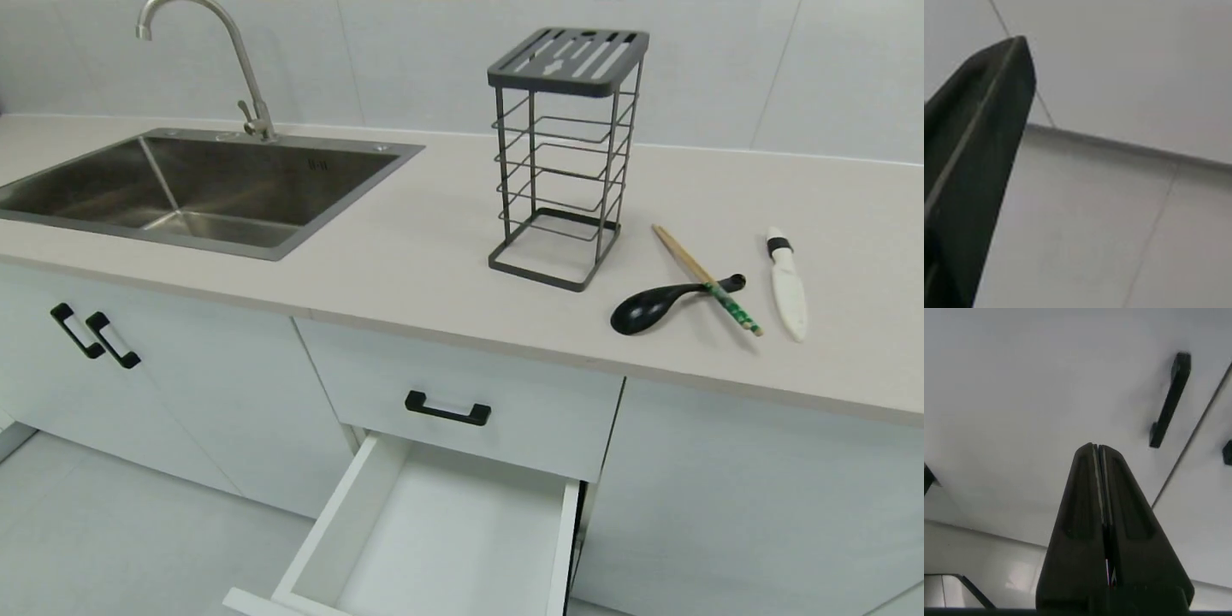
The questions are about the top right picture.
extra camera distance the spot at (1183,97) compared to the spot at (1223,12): 137 mm
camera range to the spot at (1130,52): 693 mm
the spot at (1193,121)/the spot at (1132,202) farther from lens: The spot at (1132,202)
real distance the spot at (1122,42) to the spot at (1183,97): 99 mm
